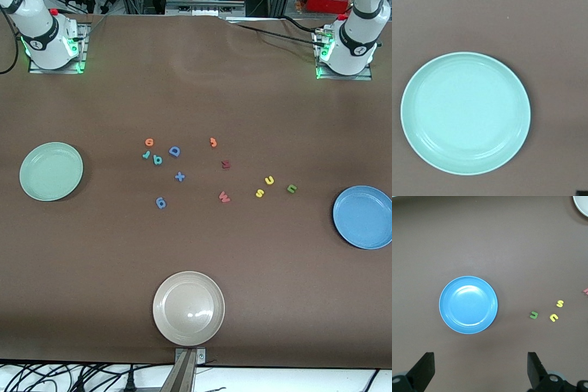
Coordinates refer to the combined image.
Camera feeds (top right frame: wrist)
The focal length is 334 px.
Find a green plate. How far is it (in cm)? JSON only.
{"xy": [466, 113], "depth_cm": 53.0}
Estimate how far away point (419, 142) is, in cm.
52.8
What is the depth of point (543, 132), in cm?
53.7
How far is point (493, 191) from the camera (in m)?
0.564
